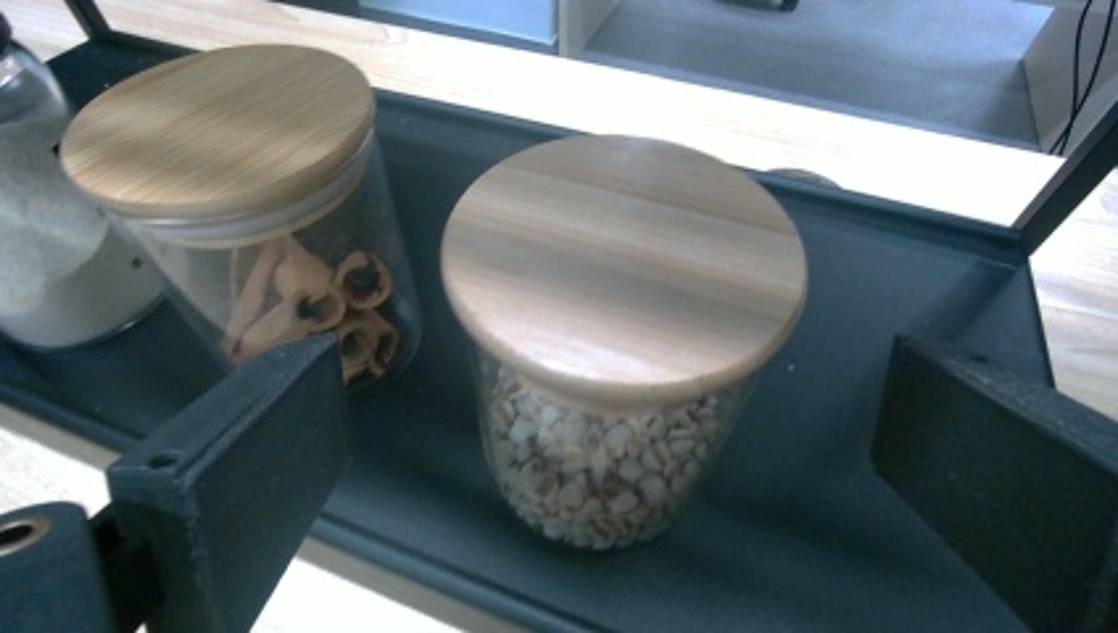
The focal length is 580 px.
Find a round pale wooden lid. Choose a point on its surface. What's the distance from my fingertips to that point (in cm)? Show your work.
Where the fingertips would meet: pixel (603, 350), depth ~ 11.2 cm
Round pale wooden lid: pixel (222, 135), depth ~ 12.0 cm
Ahead = object depth - fingertip depth = 12.0 - 11.2 = 0.8 cm
Right of the fingertips ~ -8.0 cm
Down from the fingertips ~ -4.5 cm
Total distance = sqrt(ahead**2 + right**2 + down**2) = sqrt(0.8**2 + (-8.0)**2 + (-4.5)**2) = 9.2 cm
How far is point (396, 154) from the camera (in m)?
0.254
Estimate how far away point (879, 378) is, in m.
0.184
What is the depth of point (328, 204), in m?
0.122
